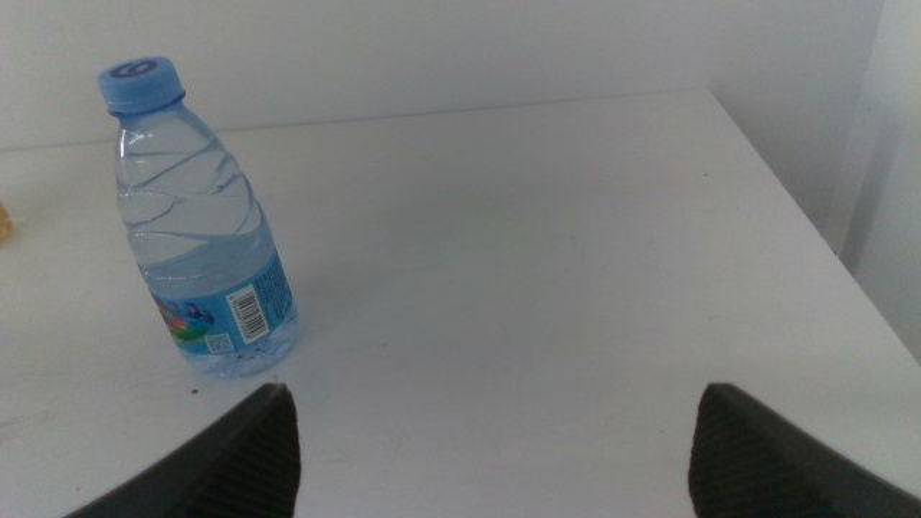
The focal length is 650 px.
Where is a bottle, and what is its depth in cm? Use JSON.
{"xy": [199, 235], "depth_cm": 30.5}
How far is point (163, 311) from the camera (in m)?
0.329
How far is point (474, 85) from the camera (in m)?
0.612
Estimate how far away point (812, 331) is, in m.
0.341
